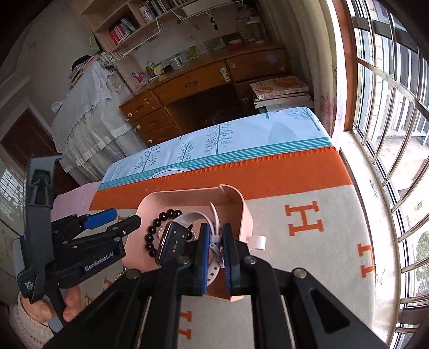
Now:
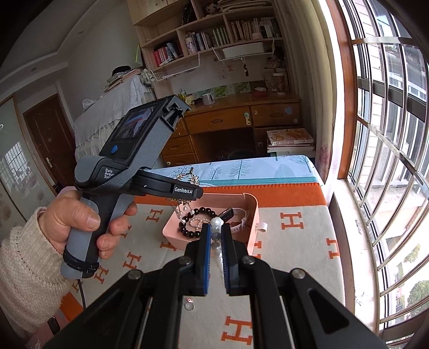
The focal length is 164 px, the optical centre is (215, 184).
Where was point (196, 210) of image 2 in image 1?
[162, 215]
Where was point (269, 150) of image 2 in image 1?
[256, 106]
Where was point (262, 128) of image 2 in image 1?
[244, 81]
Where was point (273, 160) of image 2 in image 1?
[262, 118]
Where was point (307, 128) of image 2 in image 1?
[298, 75]
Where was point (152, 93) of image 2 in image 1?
[117, 74]
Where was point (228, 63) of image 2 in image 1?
[194, 22]
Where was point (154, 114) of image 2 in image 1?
moved
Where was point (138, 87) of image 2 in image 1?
[100, 73]
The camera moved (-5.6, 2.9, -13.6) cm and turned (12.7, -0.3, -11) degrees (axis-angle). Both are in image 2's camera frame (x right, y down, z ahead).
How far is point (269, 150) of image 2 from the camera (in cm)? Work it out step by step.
In image 1: (256, 106)
Lens distortion: too large to triangulate
Estimated depth: about 85.1 cm
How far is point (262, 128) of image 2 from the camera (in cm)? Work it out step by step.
In image 1: (244, 81)
Lens distortion: too large to triangulate
Estimated depth: about 103.5 cm
